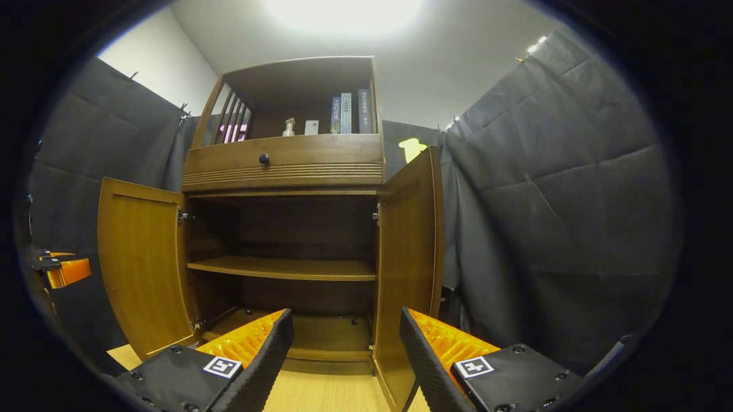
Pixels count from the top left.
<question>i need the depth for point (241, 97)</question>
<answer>Point (241, 97) sits about 29.7 inches away.</answer>
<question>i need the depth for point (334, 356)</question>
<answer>Point (334, 356) sits about 18.7 inches away.</answer>
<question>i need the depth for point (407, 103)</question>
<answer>Point (407, 103) sits about 61.9 inches away.</answer>
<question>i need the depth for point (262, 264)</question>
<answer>Point (262, 264) sits about 21.7 inches away.</answer>
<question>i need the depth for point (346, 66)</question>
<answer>Point (346, 66) sits about 25.8 inches away.</answer>
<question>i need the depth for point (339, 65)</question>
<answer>Point (339, 65) sits about 25.5 inches away.</answer>
